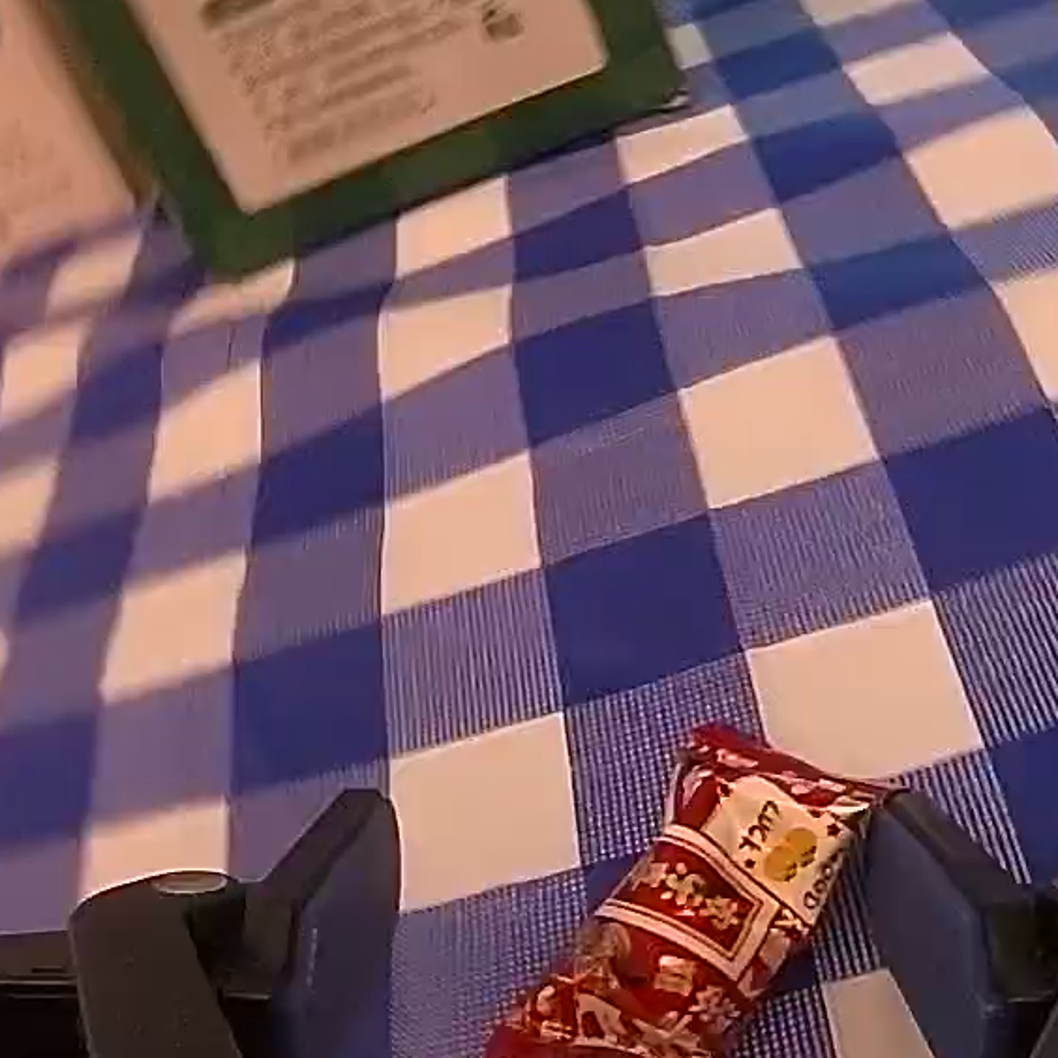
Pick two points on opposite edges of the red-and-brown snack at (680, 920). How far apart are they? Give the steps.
Physical size ≈ 2.1 cm
Edges: (622, 882), (770, 981)
Size in the image = √((770 - 622)² + (981 - 882)²) = 178 px
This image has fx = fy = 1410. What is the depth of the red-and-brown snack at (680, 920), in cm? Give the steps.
Distance from the camera = focal length · physical size / size in the image = 1410 · 2.1 / 178 = 16.6 cm
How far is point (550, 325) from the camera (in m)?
0.272
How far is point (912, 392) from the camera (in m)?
0.226
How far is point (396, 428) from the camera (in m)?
0.264
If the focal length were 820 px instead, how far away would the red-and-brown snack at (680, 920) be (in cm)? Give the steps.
Distance from the camera = focal length · physical size / size in the image = 820 · 2.1 / 178 = 9.7 cm
